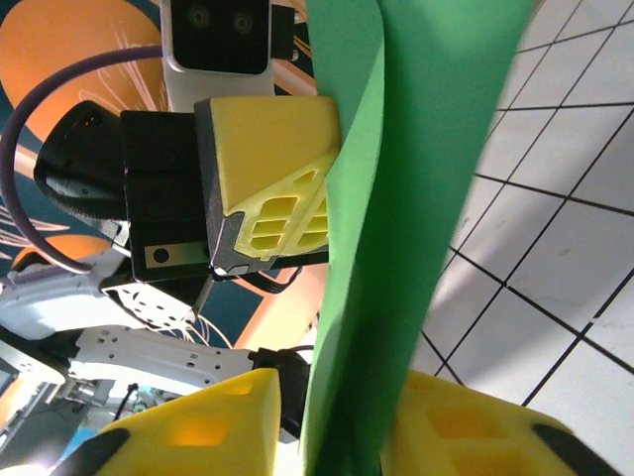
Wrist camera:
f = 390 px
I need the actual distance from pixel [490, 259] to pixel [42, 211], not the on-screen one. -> 68.9 cm
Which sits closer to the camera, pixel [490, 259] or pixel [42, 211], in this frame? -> pixel [490, 259]
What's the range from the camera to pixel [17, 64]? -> 60.0 cm
